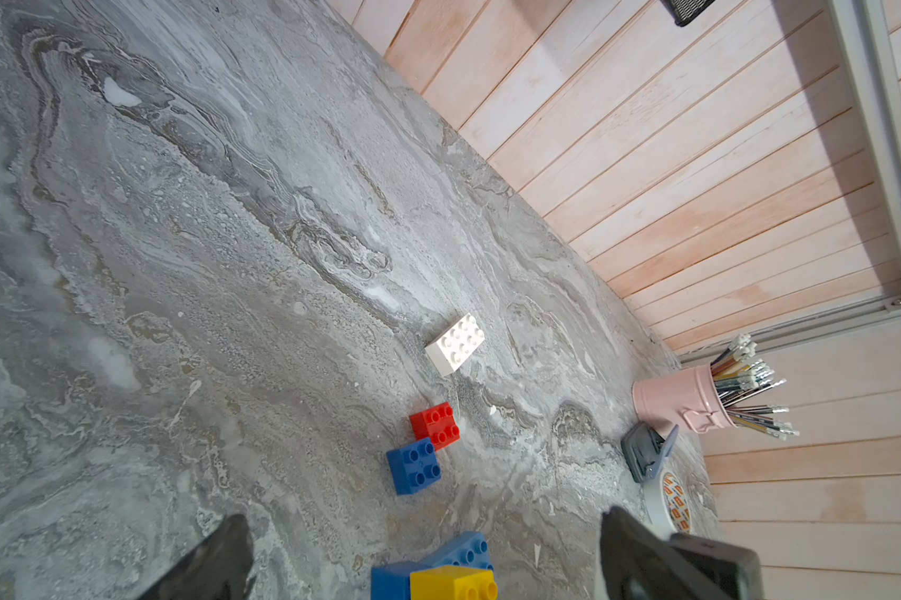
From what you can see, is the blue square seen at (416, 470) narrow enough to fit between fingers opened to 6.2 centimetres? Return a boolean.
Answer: True
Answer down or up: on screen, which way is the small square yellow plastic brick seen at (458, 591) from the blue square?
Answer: down
